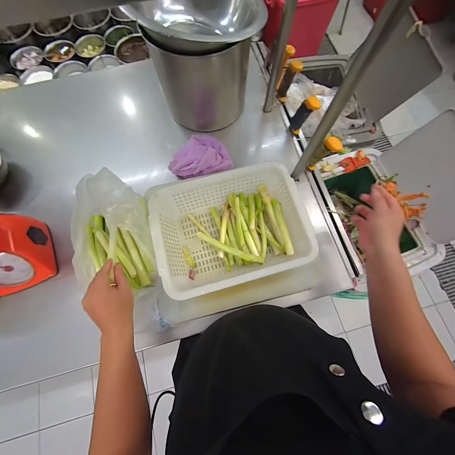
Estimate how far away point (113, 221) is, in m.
0.377
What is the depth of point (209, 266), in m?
0.417
